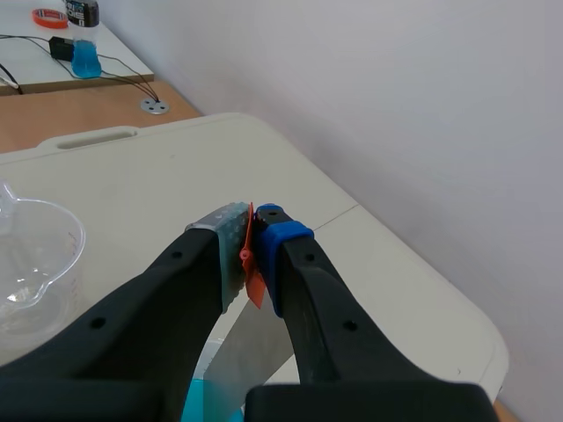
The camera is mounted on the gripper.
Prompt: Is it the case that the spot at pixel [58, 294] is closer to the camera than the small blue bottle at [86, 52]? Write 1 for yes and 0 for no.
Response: 1

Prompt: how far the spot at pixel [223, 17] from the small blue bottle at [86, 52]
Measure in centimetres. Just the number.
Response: 38.4

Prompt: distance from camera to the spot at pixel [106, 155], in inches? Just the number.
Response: 17.1

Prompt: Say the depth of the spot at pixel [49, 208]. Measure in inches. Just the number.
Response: 10.5

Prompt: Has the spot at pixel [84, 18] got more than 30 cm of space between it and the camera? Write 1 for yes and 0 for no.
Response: 1

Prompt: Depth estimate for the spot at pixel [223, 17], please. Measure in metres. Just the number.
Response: 0.777

